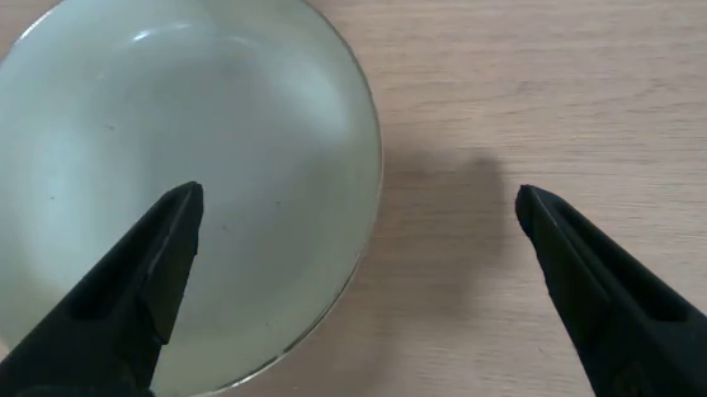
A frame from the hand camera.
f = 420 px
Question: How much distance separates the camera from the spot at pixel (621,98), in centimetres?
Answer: The camera is 16.2 centimetres from the spot at pixel (621,98).

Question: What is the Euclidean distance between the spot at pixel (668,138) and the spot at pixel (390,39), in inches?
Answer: I get 4.3 inches.

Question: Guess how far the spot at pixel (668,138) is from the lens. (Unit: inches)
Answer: Somewhere near 6.2 inches.

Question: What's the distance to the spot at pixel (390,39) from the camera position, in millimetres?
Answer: Looks like 177 millimetres.

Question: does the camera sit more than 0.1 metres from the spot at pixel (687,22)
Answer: Yes

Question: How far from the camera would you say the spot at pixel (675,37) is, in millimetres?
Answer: Roughly 166 millimetres.

